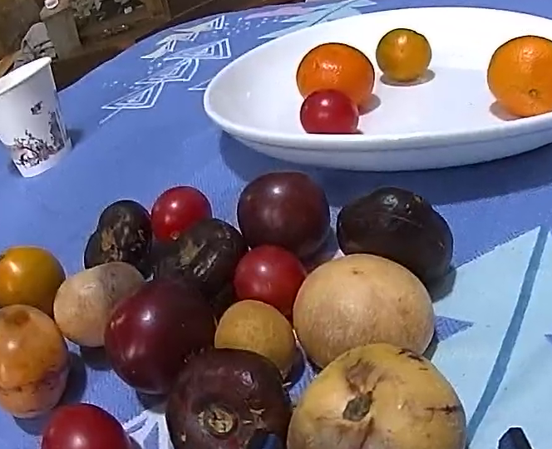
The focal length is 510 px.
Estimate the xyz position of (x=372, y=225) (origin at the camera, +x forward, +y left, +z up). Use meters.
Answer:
(0.168, -0.032, 0.000)

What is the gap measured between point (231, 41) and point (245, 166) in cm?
31.7

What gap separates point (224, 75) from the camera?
1.136 feet

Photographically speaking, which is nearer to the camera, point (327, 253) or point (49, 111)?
point (327, 253)

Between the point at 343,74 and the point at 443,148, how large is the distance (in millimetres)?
105

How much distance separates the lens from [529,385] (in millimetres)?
139

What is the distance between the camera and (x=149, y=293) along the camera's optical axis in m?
0.170

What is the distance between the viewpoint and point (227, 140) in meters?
0.338

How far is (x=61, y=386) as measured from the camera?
18.0cm

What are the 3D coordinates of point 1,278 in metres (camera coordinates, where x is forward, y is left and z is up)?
(0.222, 0.134, -0.020)

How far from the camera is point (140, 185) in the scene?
0.322 metres

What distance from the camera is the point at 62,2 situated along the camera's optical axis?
1.251 meters

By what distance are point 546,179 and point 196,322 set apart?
0.175 metres

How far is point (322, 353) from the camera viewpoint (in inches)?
6.03

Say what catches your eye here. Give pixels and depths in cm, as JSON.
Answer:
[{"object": "dark purple fruit", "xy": [224, 409], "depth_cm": 13.7}]

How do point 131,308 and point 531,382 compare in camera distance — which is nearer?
point 531,382

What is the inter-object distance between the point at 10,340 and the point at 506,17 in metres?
0.386

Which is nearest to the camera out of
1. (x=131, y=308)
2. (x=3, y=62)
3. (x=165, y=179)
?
(x=131, y=308)
